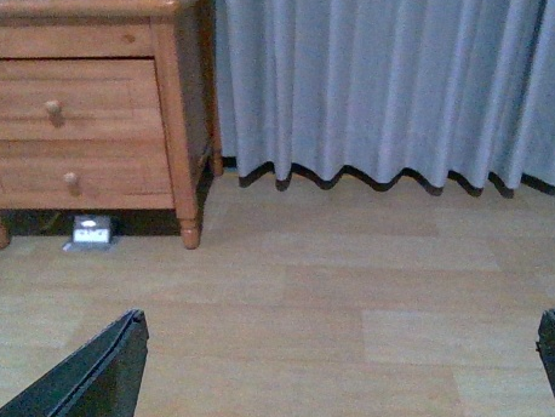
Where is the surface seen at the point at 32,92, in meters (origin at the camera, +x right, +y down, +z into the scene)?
(-0.438, -0.207, 0.884)

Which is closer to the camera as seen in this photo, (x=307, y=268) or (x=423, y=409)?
(x=423, y=409)

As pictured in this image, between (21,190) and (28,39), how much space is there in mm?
296

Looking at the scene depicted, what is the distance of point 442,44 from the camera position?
1.113 metres

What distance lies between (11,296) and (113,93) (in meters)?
0.438

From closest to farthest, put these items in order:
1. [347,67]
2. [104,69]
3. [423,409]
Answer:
[423,409] → [104,69] → [347,67]

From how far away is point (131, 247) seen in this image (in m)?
1.076

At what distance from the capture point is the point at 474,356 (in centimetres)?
77.8

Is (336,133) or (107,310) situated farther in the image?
(336,133)

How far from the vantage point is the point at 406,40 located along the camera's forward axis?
110.6 centimetres

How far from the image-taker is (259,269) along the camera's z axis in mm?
995

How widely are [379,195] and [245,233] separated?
38.0cm

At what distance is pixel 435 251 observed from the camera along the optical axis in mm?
1033

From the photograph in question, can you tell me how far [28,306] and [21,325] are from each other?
0.177 feet

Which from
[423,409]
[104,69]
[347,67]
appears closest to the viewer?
[423,409]

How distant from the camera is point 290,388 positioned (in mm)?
736

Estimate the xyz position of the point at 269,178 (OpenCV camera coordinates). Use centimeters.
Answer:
(-2.0, -8.2, 135.1)

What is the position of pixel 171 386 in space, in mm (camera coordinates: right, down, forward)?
(-163, 275, 747)

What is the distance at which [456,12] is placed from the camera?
1.076 m

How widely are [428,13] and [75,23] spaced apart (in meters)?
0.736

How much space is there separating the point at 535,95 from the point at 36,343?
45.55 inches

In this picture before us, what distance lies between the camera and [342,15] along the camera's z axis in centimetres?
108.5
